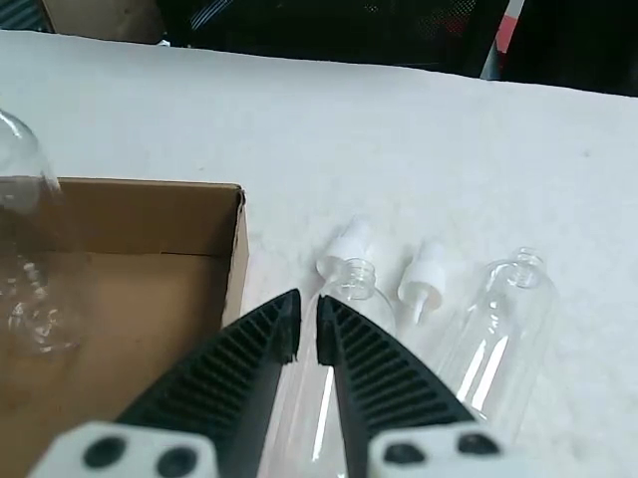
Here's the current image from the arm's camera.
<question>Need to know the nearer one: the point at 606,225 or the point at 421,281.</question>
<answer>The point at 421,281</answer>
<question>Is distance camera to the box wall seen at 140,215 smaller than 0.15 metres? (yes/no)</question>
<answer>No</answer>
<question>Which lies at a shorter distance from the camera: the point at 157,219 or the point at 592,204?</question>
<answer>The point at 157,219</answer>
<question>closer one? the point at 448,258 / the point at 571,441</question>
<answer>The point at 571,441</answer>
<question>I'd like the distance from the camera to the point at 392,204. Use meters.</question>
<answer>0.333 metres</answer>
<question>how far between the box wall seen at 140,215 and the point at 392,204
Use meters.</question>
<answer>0.173 metres</answer>
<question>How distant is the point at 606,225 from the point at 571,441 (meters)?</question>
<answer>0.176 metres</answer>
